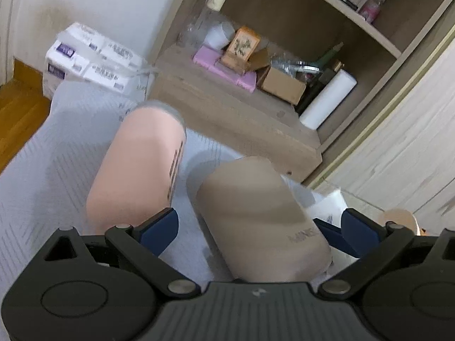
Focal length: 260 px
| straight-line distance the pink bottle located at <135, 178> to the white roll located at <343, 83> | 57.7 centimetres. |
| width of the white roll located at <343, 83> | 5.6 centimetres. |
